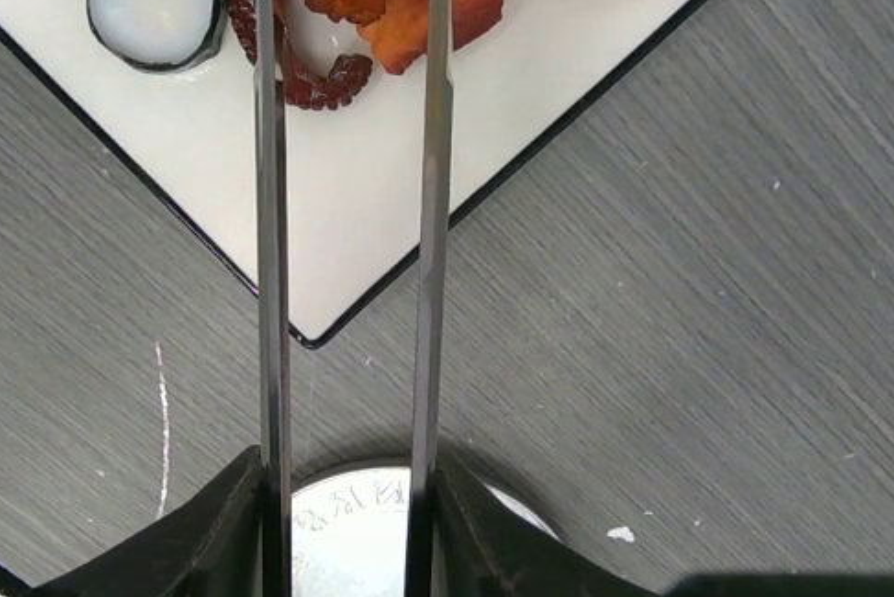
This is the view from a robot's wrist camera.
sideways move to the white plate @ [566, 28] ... Right 5.7cm
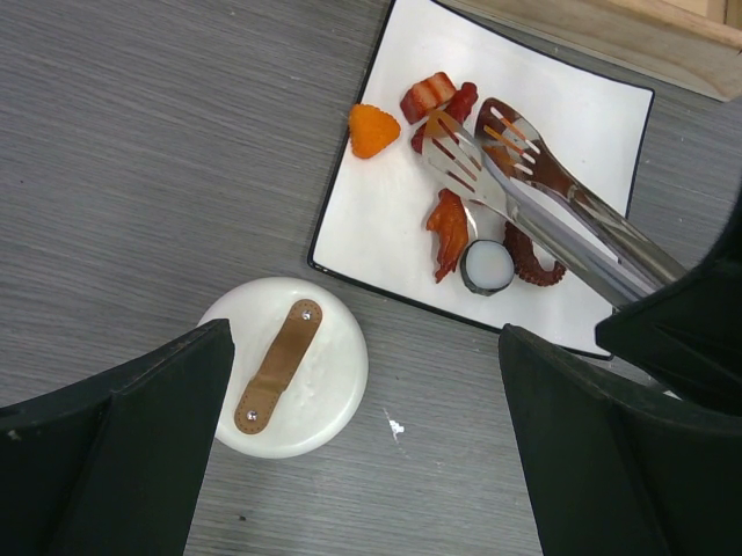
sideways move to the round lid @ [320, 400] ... Left 2.8cm
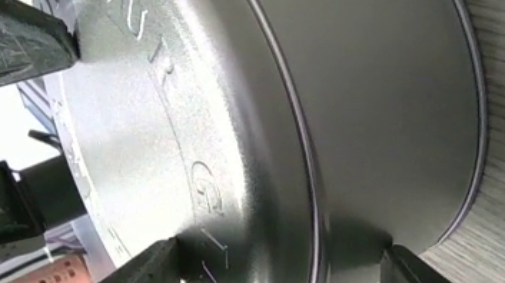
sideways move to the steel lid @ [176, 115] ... Left 2.3cm
